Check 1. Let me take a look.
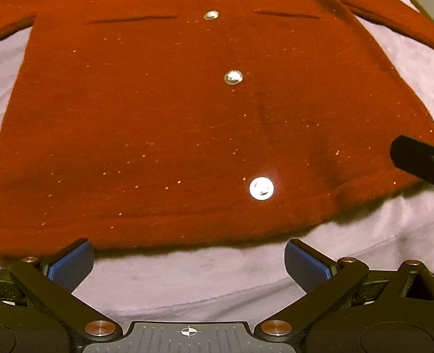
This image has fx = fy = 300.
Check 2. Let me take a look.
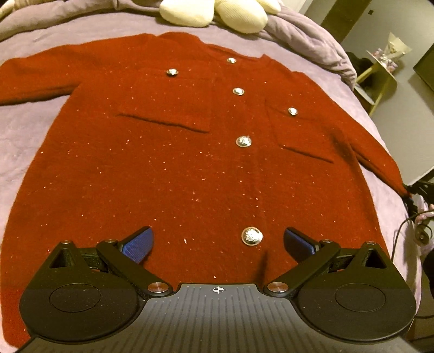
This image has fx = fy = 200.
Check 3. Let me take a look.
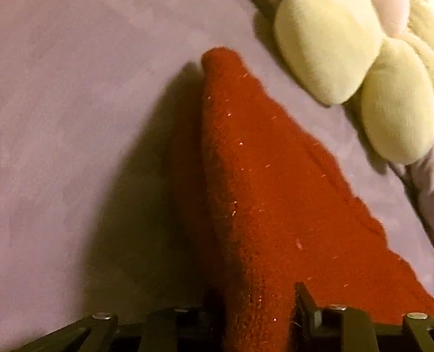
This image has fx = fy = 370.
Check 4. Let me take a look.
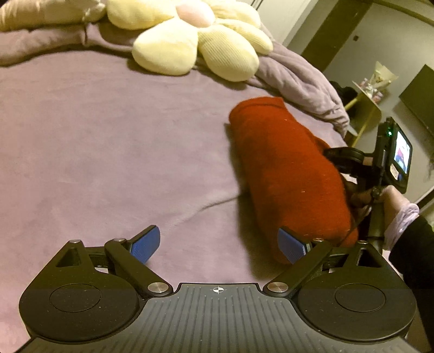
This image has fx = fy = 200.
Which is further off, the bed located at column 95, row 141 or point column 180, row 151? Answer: Probably point column 180, row 151.
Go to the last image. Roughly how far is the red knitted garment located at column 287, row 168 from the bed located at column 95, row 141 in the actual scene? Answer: roughly 10.0 inches
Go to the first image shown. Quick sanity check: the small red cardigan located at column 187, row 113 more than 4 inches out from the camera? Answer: Yep.
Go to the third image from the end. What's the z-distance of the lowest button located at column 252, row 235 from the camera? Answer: Looks like 6.9 inches.
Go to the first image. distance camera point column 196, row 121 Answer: 10.1 inches, roughly.
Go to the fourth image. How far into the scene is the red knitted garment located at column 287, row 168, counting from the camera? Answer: About 9.0 inches from the camera.
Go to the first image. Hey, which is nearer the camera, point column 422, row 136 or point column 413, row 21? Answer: Point column 422, row 136, I think.
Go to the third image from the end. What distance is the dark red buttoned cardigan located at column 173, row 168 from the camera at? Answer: Looks like 7.5 inches.
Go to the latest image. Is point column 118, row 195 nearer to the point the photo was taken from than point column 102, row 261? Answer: Nope.
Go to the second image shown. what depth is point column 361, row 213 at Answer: Its depth is about 9.7 inches.
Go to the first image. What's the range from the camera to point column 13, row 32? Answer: Around 12.0 inches.
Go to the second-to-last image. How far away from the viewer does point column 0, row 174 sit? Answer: 5.3 inches.
